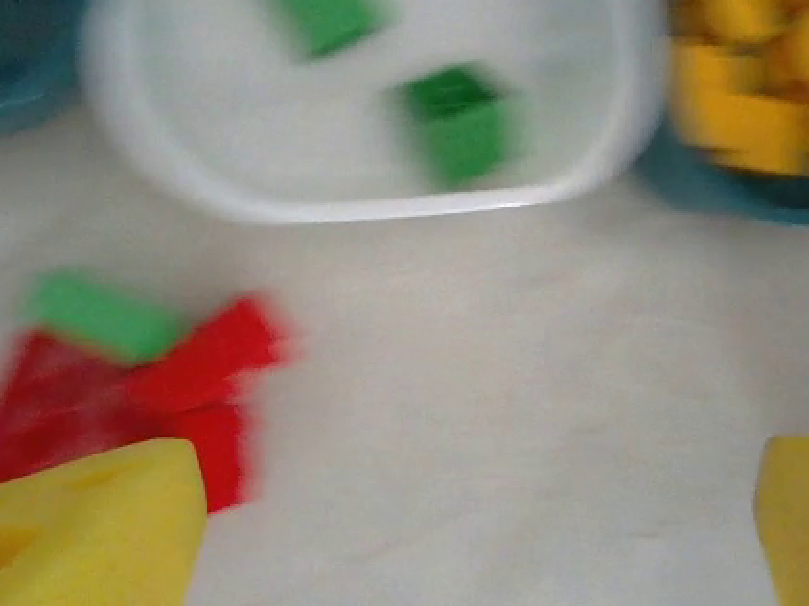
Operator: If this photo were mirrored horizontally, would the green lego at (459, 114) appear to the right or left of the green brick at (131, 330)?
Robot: Left
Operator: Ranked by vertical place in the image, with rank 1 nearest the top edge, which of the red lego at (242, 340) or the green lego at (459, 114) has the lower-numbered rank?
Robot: The green lego
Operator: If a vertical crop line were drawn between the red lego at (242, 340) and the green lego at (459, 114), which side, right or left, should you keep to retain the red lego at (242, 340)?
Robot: Left
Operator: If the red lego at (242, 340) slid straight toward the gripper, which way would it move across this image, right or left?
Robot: Right
